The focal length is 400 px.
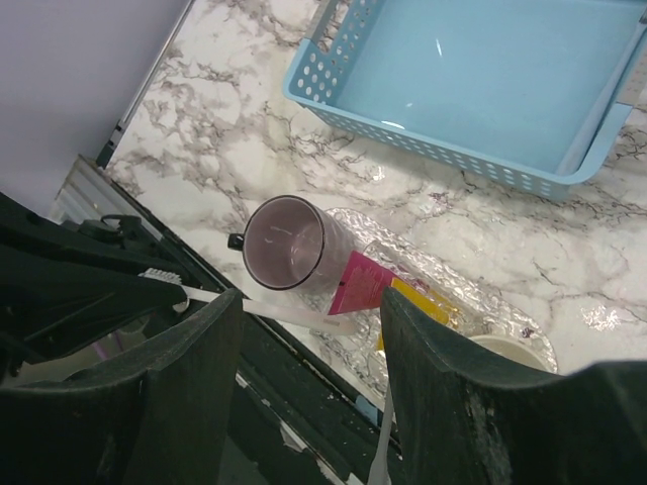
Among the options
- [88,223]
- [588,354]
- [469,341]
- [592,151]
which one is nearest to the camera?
[469,341]

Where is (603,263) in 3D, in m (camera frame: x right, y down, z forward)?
(0.231, 0.015, 0.328)

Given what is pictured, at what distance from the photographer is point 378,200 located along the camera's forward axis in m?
0.428

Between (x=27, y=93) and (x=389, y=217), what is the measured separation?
0.583 m

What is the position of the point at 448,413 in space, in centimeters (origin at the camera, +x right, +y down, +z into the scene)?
(2.0, 2.8, 6.6)

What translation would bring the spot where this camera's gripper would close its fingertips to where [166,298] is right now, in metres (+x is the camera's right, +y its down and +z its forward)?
(-0.086, 0.011, 0.076)

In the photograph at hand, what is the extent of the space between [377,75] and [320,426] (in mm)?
394

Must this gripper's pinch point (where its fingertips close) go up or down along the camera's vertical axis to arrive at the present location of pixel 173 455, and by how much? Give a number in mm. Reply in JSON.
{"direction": "down", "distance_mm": 24}

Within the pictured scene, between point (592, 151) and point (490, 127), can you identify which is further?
point (490, 127)

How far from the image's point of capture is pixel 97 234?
0.453m

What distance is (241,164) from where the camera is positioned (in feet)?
1.724

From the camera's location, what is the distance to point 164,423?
77 mm

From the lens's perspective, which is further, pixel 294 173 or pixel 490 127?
pixel 294 173

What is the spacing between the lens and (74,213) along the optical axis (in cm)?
67.1

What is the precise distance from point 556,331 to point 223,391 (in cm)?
31.4

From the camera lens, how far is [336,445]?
15.83 inches

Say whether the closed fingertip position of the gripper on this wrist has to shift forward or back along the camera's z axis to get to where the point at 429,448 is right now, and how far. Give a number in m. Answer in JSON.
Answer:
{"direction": "back", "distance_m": 0.070}

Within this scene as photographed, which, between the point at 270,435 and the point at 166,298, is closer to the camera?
the point at 166,298

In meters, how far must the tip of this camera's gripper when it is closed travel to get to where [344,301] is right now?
0.119

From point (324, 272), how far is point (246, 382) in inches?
7.54

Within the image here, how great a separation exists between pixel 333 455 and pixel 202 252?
0.295 m

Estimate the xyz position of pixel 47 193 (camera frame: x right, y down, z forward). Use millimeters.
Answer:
(-491, -91, 687)

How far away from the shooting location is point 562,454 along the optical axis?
0.040m

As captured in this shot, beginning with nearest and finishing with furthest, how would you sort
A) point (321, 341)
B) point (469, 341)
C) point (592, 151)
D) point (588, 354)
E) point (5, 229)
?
point (469, 341) → point (5, 229) → point (592, 151) → point (588, 354) → point (321, 341)

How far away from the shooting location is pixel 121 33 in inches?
25.24

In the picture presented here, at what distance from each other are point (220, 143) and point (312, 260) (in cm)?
23.3

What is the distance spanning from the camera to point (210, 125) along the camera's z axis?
56.4cm
